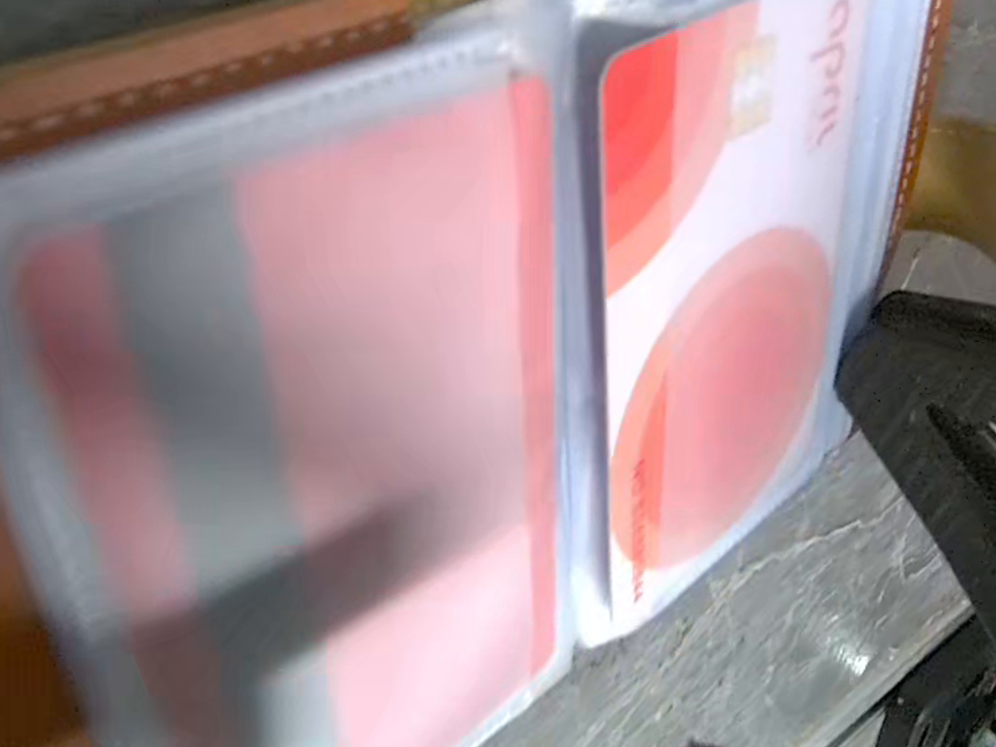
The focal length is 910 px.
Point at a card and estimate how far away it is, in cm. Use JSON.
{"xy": [731, 96], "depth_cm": 11.4}
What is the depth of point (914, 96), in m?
0.15
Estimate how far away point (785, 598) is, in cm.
20.6
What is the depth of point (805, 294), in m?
0.14
